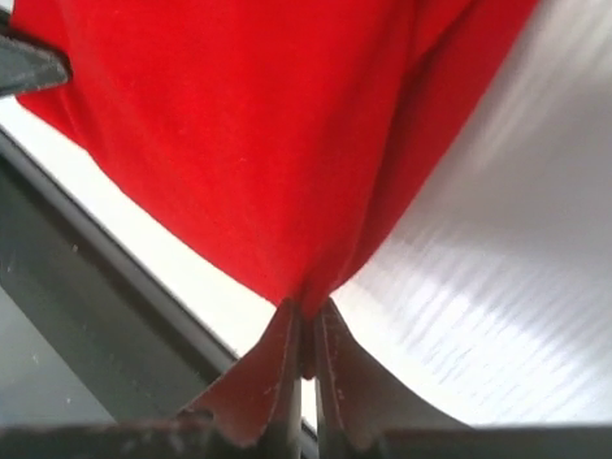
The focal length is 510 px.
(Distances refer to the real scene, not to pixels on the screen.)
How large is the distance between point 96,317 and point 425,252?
8.72 inches

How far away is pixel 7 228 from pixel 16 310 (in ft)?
0.340

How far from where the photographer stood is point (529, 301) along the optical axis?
0.156 meters

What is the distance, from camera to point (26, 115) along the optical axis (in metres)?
0.279

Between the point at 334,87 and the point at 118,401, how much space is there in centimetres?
29.4

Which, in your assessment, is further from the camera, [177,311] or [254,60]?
[177,311]

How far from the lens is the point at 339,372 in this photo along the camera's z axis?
91mm

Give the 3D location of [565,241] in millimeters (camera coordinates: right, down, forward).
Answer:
(74, 3, 141)

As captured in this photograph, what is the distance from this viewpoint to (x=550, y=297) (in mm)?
151

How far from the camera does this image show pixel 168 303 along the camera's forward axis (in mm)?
275

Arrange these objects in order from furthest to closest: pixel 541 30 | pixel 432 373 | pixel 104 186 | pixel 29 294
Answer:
pixel 29 294 → pixel 104 186 → pixel 432 373 → pixel 541 30

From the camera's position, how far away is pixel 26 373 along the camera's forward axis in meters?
0.463

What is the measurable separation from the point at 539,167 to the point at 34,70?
0.180 meters

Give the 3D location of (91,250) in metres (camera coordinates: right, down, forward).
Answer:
(-0.122, 0.012, 0.283)

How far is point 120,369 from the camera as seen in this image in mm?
321

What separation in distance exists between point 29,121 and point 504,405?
0.911 feet

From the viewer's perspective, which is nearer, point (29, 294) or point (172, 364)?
point (172, 364)

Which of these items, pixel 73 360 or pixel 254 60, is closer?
pixel 254 60

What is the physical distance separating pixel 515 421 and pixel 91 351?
0.889 feet

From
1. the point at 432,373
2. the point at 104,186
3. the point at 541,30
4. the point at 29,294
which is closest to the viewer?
the point at 541,30

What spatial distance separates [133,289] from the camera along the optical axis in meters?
0.277

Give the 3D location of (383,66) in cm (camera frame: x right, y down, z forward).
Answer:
(2.1, -4.4, 13.4)

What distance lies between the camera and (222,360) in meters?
0.264
